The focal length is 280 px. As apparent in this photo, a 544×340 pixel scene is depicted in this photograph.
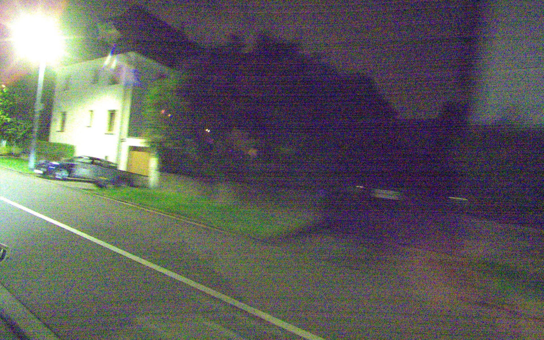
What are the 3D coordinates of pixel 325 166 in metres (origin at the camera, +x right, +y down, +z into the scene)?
(1.52, -0.31, 8.10)

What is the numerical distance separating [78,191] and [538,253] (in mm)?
12492

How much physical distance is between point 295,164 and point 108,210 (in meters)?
5.17

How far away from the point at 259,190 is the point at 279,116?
240 centimetres

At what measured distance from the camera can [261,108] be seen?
756cm

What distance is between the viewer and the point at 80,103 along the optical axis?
63.4ft

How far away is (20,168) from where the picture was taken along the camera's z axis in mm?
13531

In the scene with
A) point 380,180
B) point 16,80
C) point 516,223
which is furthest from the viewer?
point 16,80

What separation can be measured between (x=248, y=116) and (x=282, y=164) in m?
2.16

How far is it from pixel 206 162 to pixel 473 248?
8.23m

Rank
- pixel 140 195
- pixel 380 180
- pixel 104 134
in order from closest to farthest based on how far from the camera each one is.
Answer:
pixel 140 195 → pixel 104 134 → pixel 380 180

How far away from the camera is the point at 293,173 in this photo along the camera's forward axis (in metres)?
8.39

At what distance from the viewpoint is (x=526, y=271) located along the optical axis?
17.8ft

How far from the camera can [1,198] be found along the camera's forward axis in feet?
23.1

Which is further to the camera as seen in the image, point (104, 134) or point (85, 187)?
point (104, 134)

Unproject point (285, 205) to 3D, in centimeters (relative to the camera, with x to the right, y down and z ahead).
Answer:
(37, 80, 836)

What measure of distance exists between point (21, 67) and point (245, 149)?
1494 inches

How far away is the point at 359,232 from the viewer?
7.32m

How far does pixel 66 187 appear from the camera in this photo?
10.2 m

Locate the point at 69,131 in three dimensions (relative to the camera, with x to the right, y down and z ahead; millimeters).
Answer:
(-14565, -3159, 19998)

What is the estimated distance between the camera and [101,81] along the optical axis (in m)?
18.0

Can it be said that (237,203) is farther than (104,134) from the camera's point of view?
No

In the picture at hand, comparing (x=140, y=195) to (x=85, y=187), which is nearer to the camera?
(x=140, y=195)
